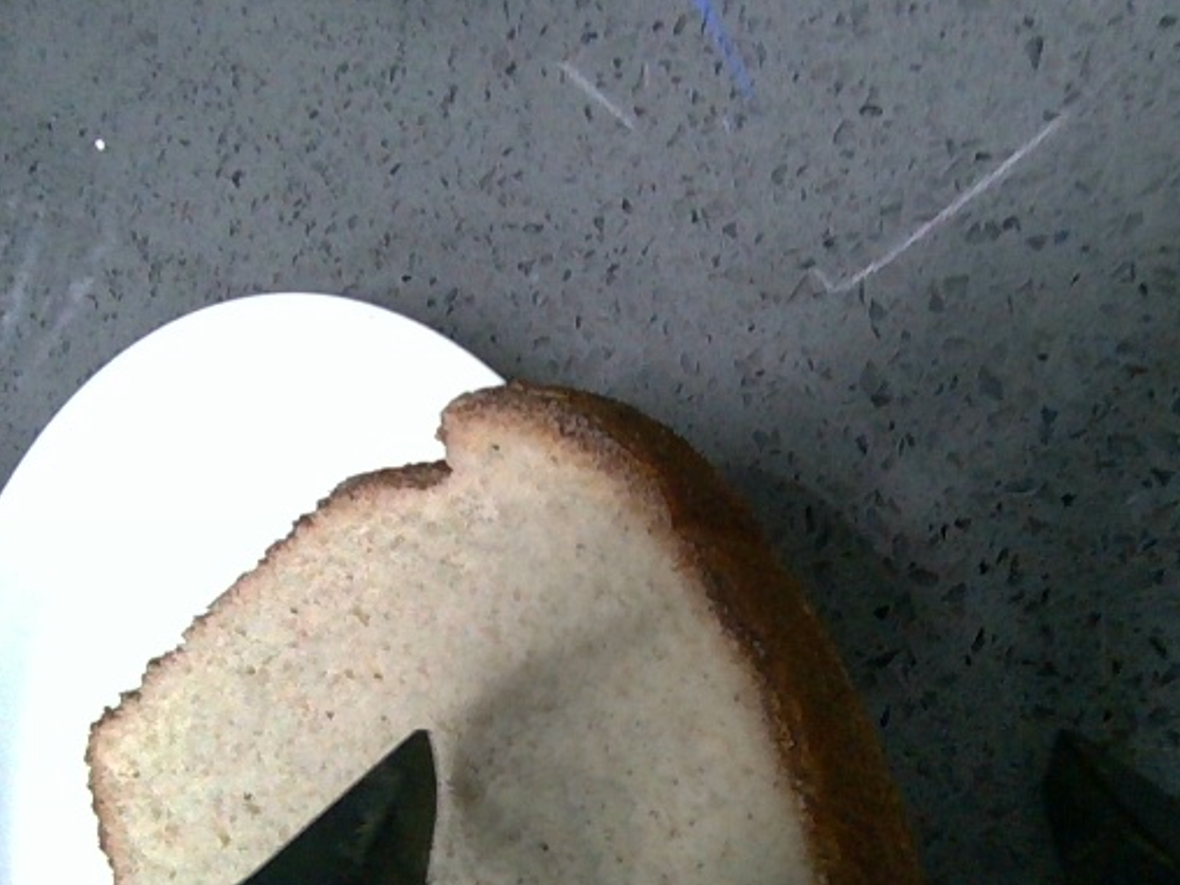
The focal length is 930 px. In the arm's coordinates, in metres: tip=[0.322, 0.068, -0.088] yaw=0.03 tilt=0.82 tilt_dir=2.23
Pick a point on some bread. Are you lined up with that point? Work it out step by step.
Bread: pixel (584, 779)
Where the gripper would land if it went straight down: (724, 761)
Offset right in the picture ≈ -0.009 m
Offset up in the picture ≈ -0.002 m
Picture right, in the arm's axes = (cos(yaw), sin(yaw)) = (cos(0.03), sin(0.03)) = (1.000, 0.030)
Picture up, in the arm's axes = (-sin(yaw), cos(yaw)) = (-0.030, 1.000)
Move = offset right × picture right + offset up × picture up = -0.009 × (1.000, 0.030) + (-0.002) × (-0.030, 1.000) = (-0.009, -0.002) m
New position = tip + move = (0.322, 0.068) + (-0.009, -0.002) = (0.313, 0.066) m
Distance to move = √((-0.009)² + (-0.002)²) = 0.009 m
Lined up (within 0.02 m)? 0.009 < 0.02, so yes
